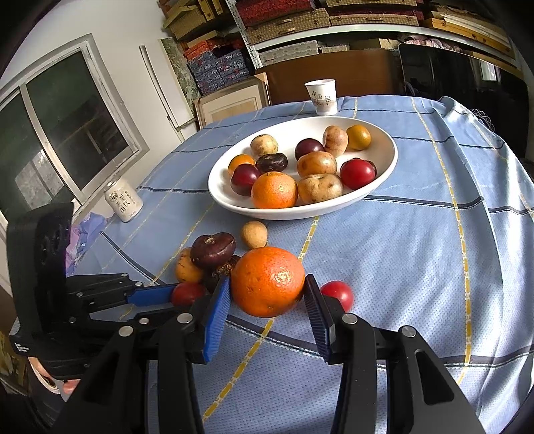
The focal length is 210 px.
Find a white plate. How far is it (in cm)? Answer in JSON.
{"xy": [288, 133], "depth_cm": 34.6}
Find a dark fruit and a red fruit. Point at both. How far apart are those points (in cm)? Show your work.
Dark fruit: pixel (245, 175), depth ≈ 24.0 cm
Red fruit: pixel (338, 289), depth ≈ 12.9 cm
Offset across the image ≈ 12.8 cm
Depth offset = 24.0 - 12.9 = 11.1 cm
Straight-line distance = √(offset across the image² + depth offset²) = √(12.8² + 11.1²) = 16.9 cm
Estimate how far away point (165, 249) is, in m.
0.262
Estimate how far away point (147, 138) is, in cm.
120.2
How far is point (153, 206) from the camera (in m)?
0.376
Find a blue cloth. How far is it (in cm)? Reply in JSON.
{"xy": [434, 252], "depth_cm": 13.8}
